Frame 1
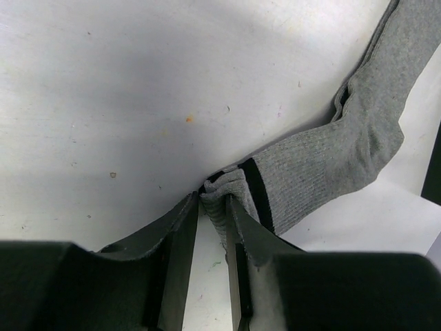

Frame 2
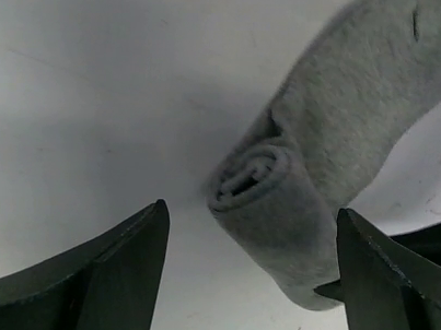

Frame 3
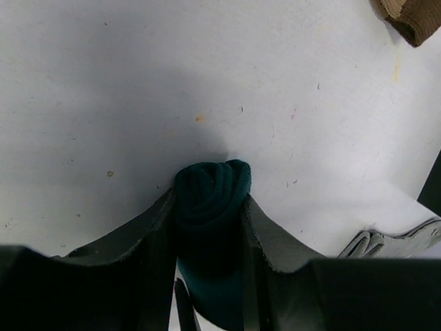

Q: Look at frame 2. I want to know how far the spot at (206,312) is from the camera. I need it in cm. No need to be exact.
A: 22 cm
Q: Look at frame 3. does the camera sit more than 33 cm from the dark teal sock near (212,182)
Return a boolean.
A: False
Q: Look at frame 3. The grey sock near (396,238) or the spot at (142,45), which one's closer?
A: The spot at (142,45)
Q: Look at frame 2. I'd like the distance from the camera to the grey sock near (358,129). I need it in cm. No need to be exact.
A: 20 cm
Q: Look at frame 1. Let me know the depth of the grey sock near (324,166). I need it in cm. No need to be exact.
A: 19 cm
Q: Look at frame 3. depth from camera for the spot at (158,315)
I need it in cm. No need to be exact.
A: 9 cm
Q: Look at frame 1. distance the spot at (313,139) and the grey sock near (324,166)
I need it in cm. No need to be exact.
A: 3 cm
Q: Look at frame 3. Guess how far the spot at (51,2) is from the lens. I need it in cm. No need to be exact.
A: 8 cm
